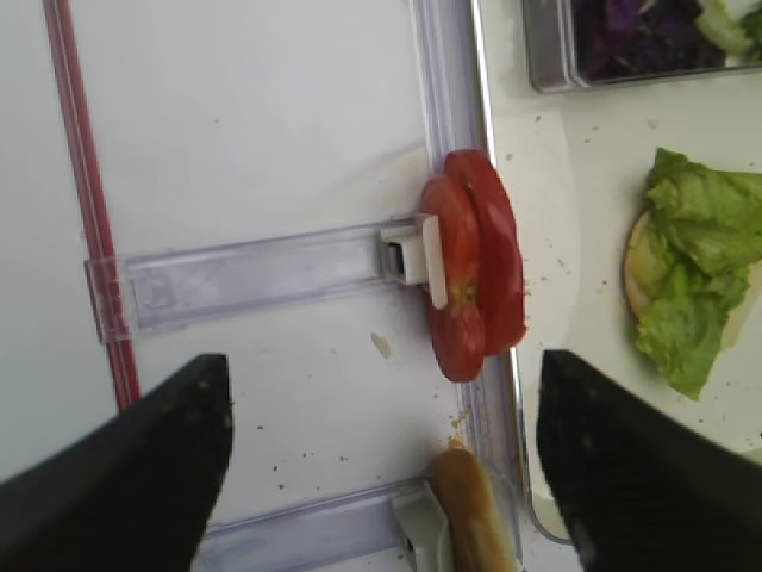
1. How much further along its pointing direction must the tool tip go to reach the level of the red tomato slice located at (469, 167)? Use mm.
142 mm
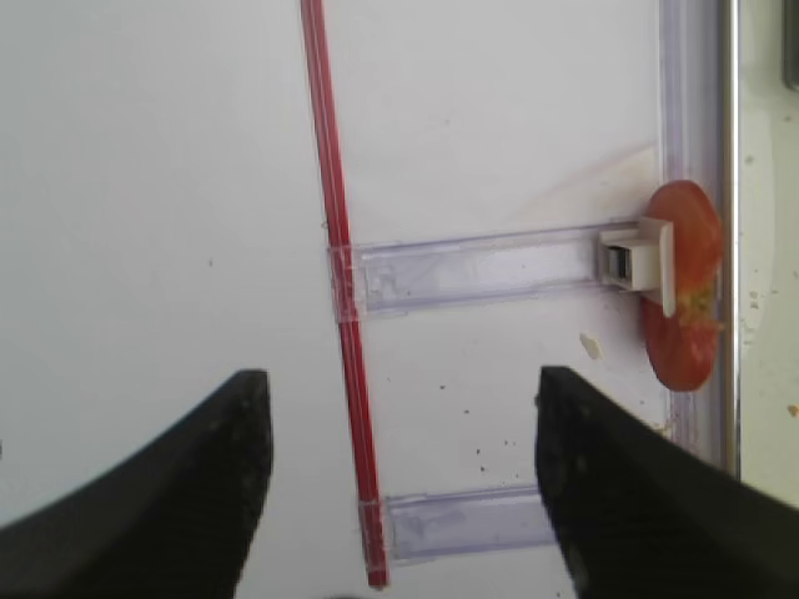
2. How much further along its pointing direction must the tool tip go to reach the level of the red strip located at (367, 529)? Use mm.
159 mm
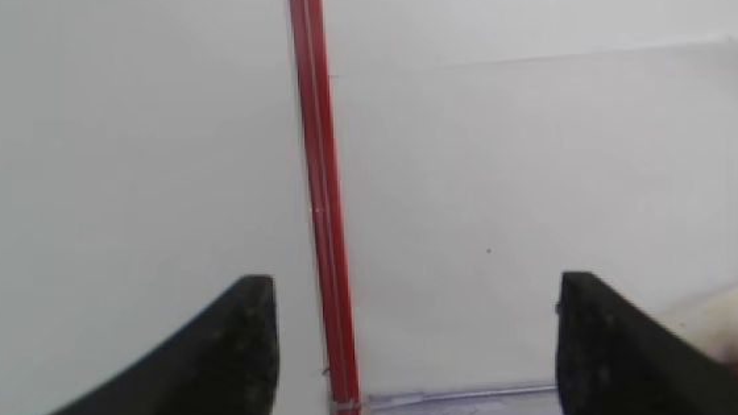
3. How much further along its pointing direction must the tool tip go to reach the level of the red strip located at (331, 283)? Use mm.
107 mm
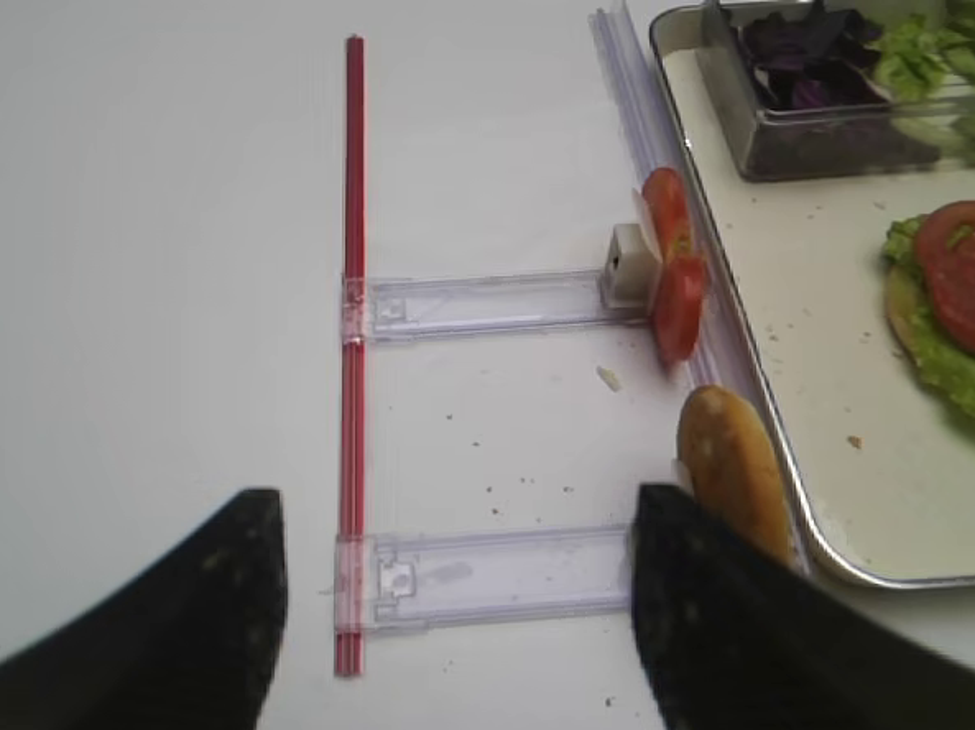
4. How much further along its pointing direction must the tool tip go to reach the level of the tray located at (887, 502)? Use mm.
193 mm
